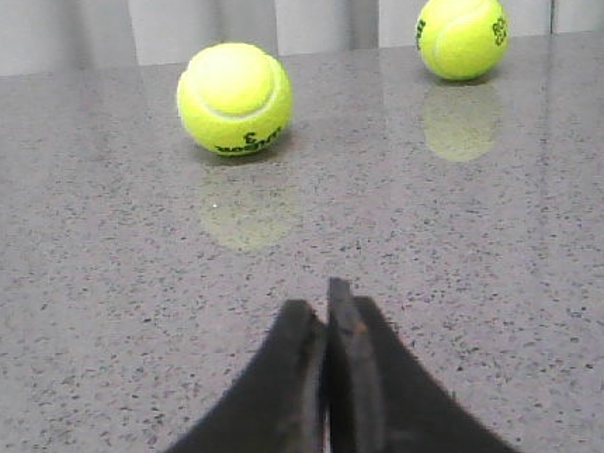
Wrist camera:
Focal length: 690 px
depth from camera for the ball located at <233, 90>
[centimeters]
approximately 38.8 cm
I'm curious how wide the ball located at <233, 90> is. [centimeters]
approximately 6.6 cm
